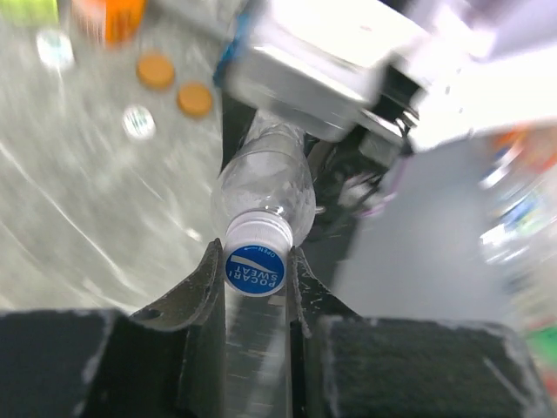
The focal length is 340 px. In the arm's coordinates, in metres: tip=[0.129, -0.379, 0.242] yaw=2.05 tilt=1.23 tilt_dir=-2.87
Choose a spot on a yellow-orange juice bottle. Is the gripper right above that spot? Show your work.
Yellow-orange juice bottle: at (110, 22)
Spot straight below the gripper: (155, 284)
Offset right in the image ≈ -0.079 m
Offset up in the image ≈ 0.240 m
Image right, in the arm's axes = (cos(yaw), sin(yaw)) = (cos(2.05), sin(2.05)) = (-0.461, 0.887)
Image up, in the arm's axes = (-sin(yaw), cos(yaw)) = (-0.887, -0.461)
Move = offset right × image right + offset up × image up = -0.079 × (-0.461, 0.887) + 0.240 × (-0.887, -0.461) = (-0.176, -0.181) m
Target = tip + move = (0.129, -0.379) + (-0.176, -0.181) = (-0.047, -0.560) m
Length of the move = √((-0.176)² + (-0.181)²) = 0.252 m
Lined up (within 0.02 m)? 0.252 ≥ 0.02, so no
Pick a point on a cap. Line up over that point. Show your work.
Cap: at (258, 246)
Spot straight below the gripper: (155, 284)
Offset right in the image ≈ -0.011 m (measured in the arm's xy plane; from this camera angle, the point appears right of the landing spot)
Offset up in the image ≈ -0.001 m
Image right, in the arm's axes = (cos(yaw), sin(yaw)) = (cos(2.05), sin(2.05)) = (-0.461, 0.887)
Image up, in the arm's axes = (-sin(yaw), cos(yaw)) = (-0.887, -0.461)
Move = offset right × image right + offset up × image up = -0.011 × (-0.461, 0.887) + (-0.001) × (-0.887, -0.461) = (0.006, -0.009) m
Target = tip + move = (0.129, -0.379) + (0.006, -0.009) = (0.135, -0.388) m
Length of the move = √(0.006² + (-0.009)²) = 0.011 m
Lined up already (within 0.02 m)? 0.011 < 0.02, so yes
